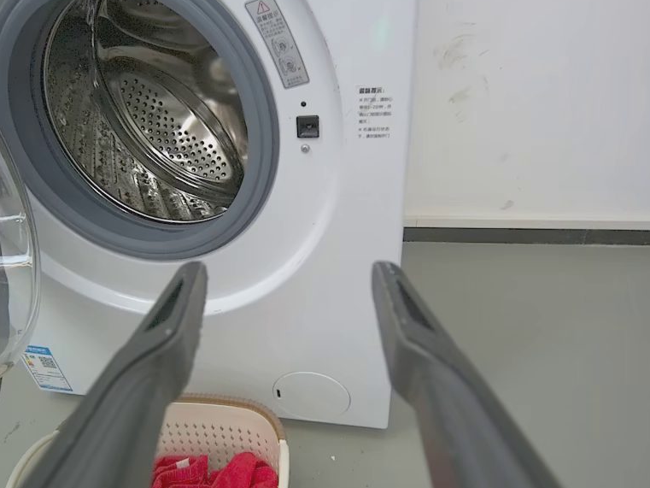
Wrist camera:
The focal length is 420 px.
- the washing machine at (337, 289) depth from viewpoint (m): 0.512
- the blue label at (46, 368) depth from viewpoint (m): 0.670
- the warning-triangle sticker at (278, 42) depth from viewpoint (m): 0.394
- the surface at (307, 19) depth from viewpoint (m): 0.378
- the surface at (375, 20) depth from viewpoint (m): 0.361
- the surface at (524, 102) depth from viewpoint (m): 0.950
